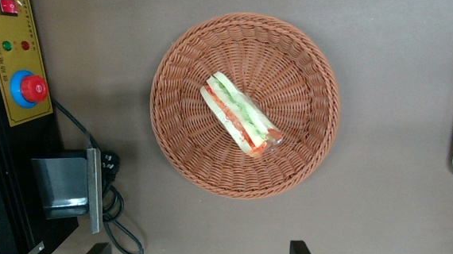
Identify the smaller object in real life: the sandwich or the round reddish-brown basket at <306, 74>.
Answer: the sandwich
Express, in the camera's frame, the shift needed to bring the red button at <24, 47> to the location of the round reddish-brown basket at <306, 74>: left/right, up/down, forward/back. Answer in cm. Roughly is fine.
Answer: 44 cm right, 4 cm down and 1 cm forward
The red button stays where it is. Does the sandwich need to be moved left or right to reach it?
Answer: left
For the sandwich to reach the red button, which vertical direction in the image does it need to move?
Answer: up
